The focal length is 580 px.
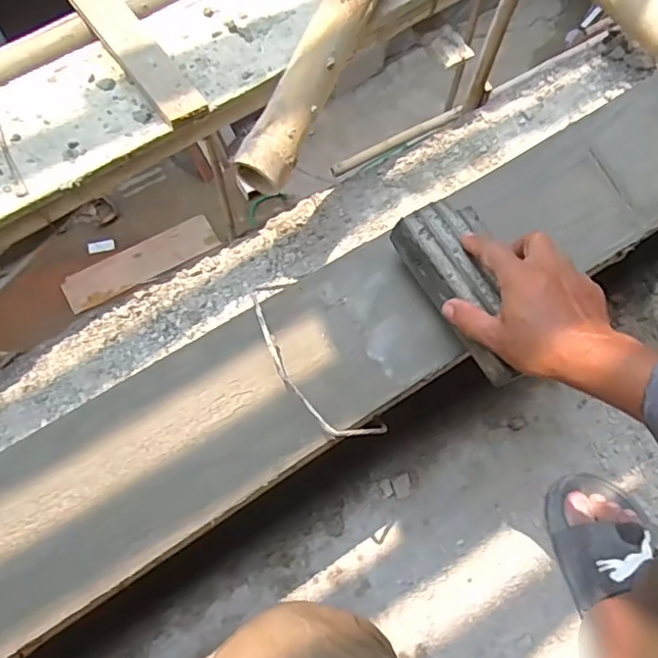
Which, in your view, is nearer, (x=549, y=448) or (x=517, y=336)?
(x=517, y=336)

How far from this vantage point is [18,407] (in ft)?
2.338

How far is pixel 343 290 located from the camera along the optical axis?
21.79 inches

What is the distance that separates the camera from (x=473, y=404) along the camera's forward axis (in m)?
0.741

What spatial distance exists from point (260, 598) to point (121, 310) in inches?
15.86

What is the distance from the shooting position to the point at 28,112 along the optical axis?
0.673 metres

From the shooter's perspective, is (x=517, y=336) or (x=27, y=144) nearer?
(x=517, y=336)

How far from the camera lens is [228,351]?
1.731 feet

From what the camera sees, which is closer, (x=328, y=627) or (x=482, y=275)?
(x=328, y=627)

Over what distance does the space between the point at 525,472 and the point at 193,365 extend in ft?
1.485

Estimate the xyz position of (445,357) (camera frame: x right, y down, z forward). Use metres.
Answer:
(0.107, 0.027, 0.535)

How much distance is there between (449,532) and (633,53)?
2.817 ft

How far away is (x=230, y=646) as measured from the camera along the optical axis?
44.9 cm

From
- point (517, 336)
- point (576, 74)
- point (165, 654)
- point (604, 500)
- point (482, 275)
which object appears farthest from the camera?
point (576, 74)

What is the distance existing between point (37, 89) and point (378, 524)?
25.99 inches

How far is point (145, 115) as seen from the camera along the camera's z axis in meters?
0.687

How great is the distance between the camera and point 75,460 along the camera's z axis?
0.474m

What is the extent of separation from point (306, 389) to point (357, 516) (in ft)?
0.834

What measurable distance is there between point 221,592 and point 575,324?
0.472m

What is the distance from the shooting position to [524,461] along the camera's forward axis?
0.738 m

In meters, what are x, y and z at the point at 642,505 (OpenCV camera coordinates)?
(0.392, 0.220, 0.727)

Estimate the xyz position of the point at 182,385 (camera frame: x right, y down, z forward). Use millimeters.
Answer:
(-130, 50, 512)

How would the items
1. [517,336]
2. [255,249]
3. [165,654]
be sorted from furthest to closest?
[255,249], [165,654], [517,336]
